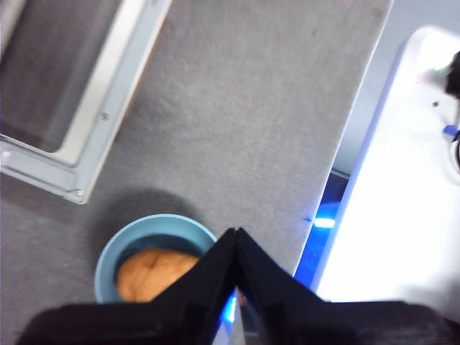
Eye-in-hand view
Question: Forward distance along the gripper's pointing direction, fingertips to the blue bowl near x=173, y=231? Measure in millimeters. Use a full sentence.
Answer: The approach depth from the fingertips to the blue bowl near x=173, y=231 is about 185mm.

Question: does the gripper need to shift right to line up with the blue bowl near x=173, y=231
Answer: no

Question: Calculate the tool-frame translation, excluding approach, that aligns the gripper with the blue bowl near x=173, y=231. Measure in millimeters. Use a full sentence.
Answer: In the tool frame, pointing the fingers straight at the blue bowl near x=173, y=231 calls for a shift of 64mm left and 101mm down.

